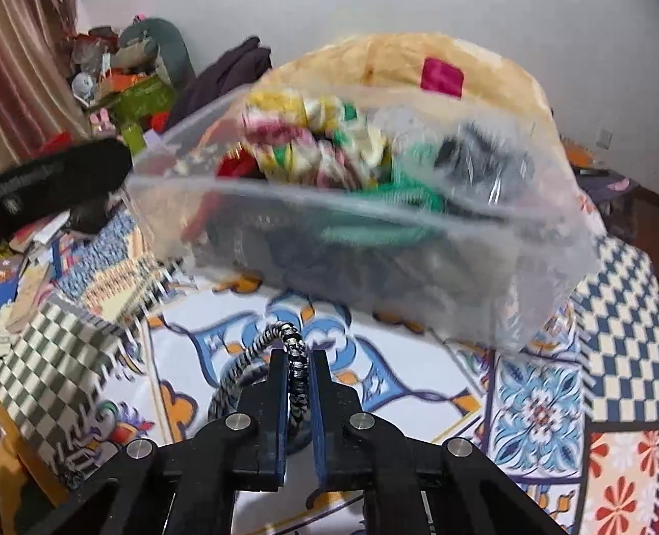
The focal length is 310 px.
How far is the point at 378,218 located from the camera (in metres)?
0.12

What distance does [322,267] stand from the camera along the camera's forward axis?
157mm

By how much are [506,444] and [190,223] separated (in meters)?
0.21

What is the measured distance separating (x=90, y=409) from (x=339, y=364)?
0.15 meters

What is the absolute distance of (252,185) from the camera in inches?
5.22

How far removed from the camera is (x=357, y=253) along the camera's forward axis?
0.14 m

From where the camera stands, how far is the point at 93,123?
807 millimetres

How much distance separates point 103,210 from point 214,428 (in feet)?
2.64

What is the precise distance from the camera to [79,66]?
1.20 m

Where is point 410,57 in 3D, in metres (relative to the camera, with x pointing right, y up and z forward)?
(0.177, 0.427, 0.526)

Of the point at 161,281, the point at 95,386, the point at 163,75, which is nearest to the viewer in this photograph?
the point at 95,386

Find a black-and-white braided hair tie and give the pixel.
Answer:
[298, 354]

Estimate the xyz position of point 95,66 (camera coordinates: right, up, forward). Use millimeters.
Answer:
(-1341, 1259, 1205)

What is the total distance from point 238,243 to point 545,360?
7.36 inches

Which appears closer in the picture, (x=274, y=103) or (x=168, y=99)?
(x=274, y=103)

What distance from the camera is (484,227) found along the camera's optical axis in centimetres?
10.6

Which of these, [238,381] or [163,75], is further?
[163,75]

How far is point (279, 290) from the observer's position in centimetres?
18.8
